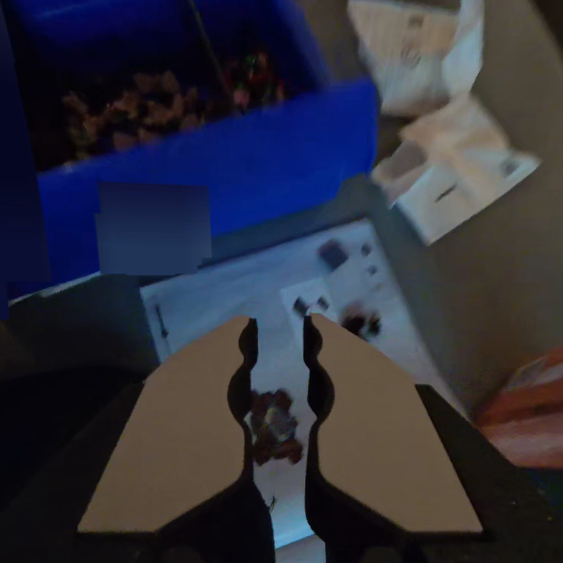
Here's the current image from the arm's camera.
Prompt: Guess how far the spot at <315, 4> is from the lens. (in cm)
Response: ~40.8 centimeters

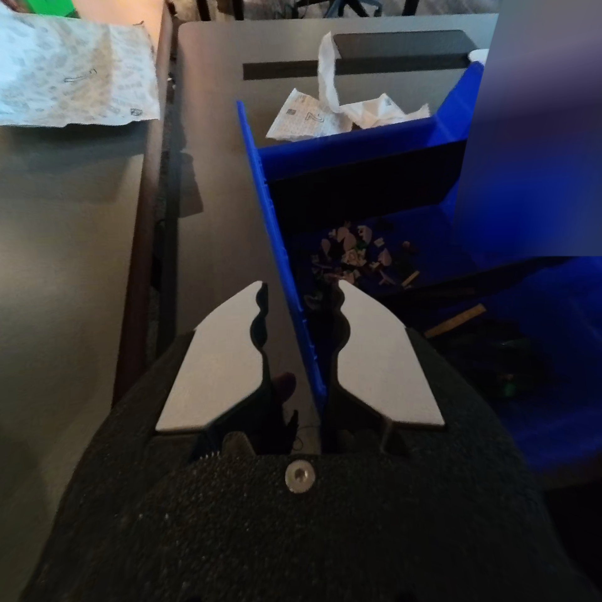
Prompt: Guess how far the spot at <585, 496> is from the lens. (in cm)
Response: ~18.4 centimeters

